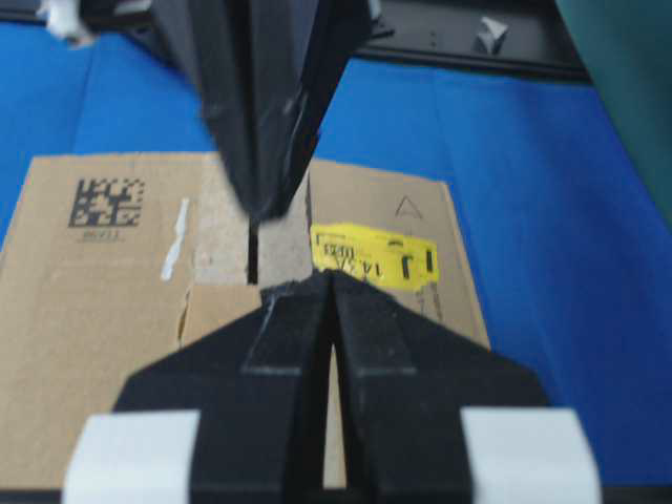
Please identify which of the spot at (34, 127) and the spot at (357, 214) is nearest the camera.
The spot at (357, 214) is closer.
More than 47 centimetres between the camera and the spot at (606, 16)?
Yes
Find the distance between the spot at (110, 489) and the camera. Answer in centimeters.
It's about 7.8 centimetres away.
Is the separation between the spot at (557, 79) and the camera under 28 centimetres?
No
For the log: distance between the spot at (606, 16) and the spot at (357, 214) (centimeters)?
44.0 centimetres or so.
Depth estimate for the spot at (575, 150), please. Answer in centimeters.
The depth is 59.4 centimetres.
